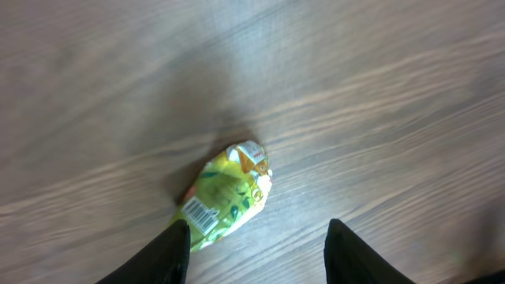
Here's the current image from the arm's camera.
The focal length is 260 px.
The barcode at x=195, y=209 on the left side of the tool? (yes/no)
yes
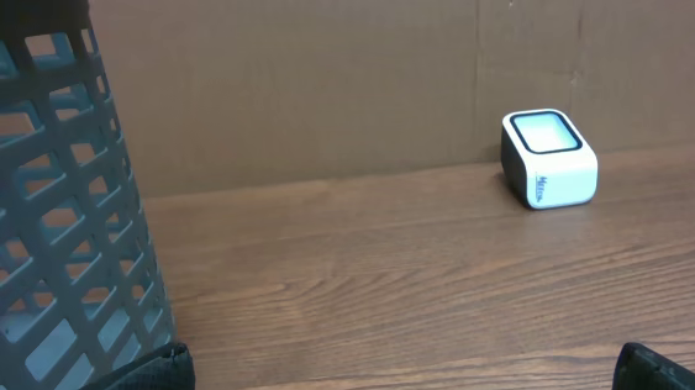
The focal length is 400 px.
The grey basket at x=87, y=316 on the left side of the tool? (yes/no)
yes
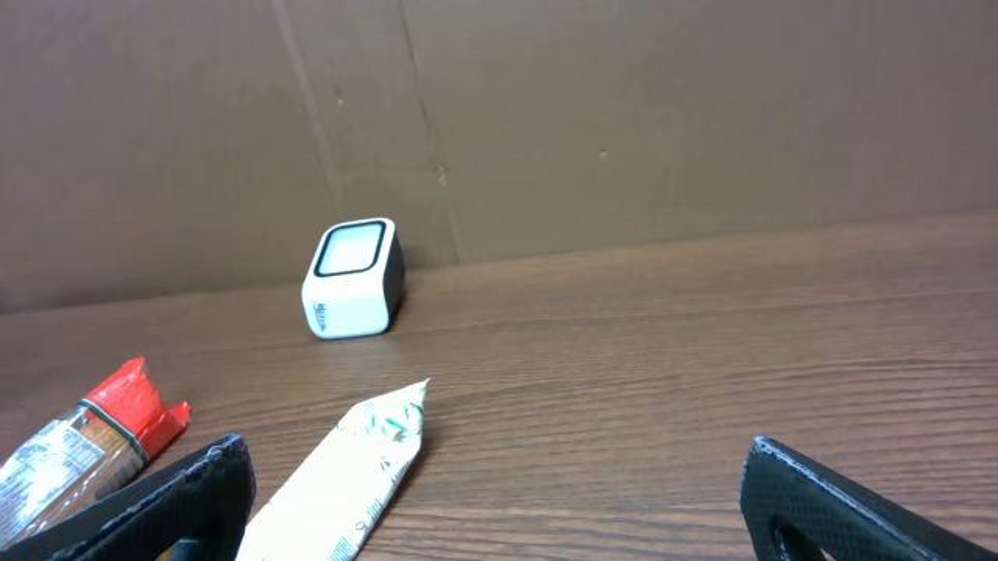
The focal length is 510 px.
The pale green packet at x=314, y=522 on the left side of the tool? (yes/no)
yes
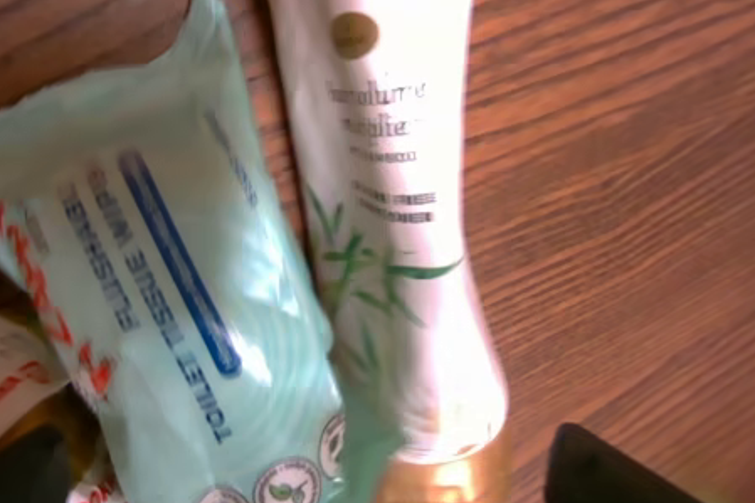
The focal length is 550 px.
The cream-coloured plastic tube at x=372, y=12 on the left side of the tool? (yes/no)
no
